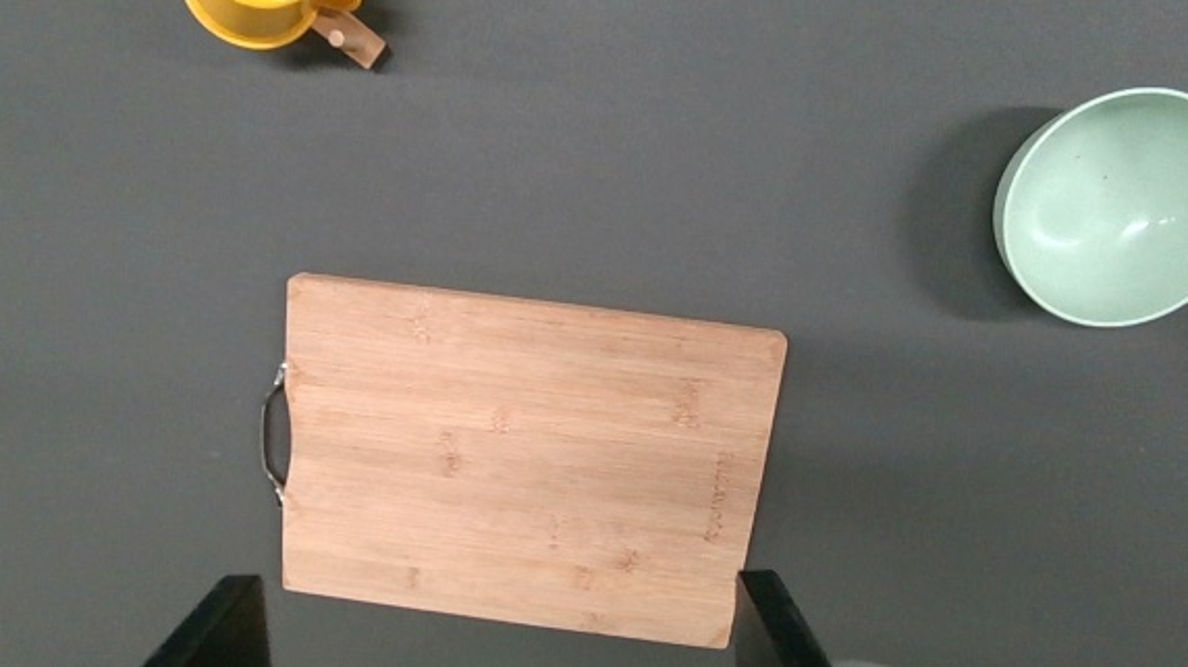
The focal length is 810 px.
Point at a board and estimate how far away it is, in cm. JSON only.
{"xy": [509, 458], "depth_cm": 55.3}
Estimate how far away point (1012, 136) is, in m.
0.49
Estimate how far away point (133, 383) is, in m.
0.57
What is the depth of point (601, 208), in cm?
52.0
